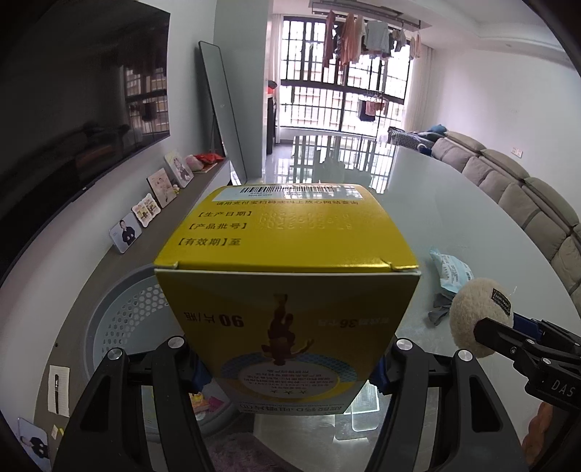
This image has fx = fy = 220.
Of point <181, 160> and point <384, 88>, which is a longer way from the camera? point <384, 88>
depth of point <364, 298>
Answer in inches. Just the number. 1.9
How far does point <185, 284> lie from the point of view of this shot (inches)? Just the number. 1.9
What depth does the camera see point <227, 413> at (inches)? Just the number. 6.1
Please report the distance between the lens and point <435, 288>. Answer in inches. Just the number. 10.4
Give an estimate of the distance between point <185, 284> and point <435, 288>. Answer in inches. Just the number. 12.6
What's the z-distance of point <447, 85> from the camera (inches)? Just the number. 87.7
